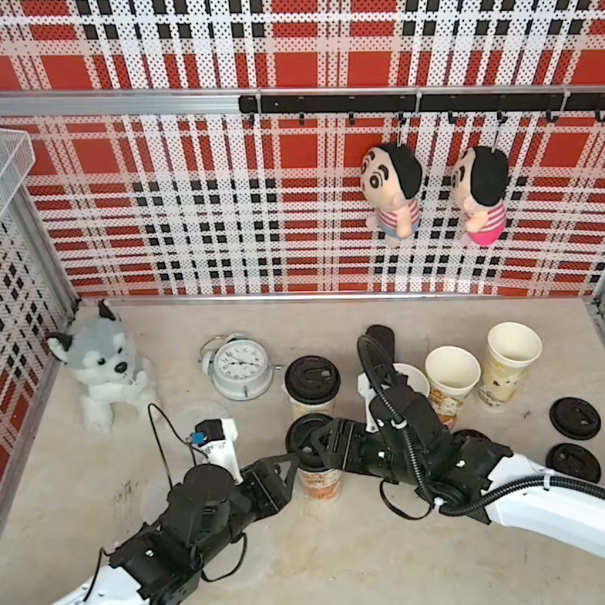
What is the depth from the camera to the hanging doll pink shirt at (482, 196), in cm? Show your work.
Edges: (482, 146), (482, 247)
True size ≈ 17.1 cm
Size in pixels = 247 − 146 = 101 px
Focal length ≈ 560 px
Distance = focal length × true size ÷ size in pixels = 560 × 17.1 ÷ 101 = 94.8 cm
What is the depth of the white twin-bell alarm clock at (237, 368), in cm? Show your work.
Edges: (237, 336), (237, 400)
True size ≈ 13.0 cm
Size in pixels = 400 − 336 = 64 px
Distance = focal length × true size ÷ size in pixels = 560 × 13.0 ÷ 64 = 113.8 cm
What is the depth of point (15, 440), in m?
1.06
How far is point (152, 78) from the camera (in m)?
0.90
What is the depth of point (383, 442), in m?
0.65
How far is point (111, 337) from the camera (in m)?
0.92
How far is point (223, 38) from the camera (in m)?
0.85
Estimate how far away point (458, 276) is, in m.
1.27
